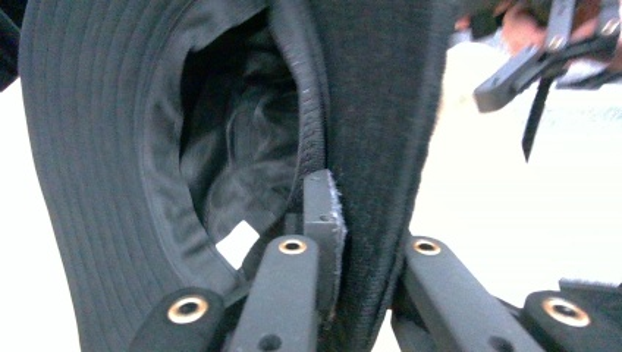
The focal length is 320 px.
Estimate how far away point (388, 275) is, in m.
0.074
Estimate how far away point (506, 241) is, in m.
0.218
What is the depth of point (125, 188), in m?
0.211
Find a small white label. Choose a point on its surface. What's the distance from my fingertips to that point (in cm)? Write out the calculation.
Where the fingertips would meet: at (338, 197), depth: about 11.4 cm
Small white label: at (233, 247), depth: about 22.7 cm
Ahead = object depth - fingertip depth = 22.7 - 11.4 = 11.3 cm
Right of the fingertips: about -6.5 cm
Down from the fingertips: about 4.3 cm
Total distance = sqrt(ahead^2 + right^2 + down^2) = sqrt(11.3^2 + (-6.5)^2 + 4.3^2) = 13.7 cm
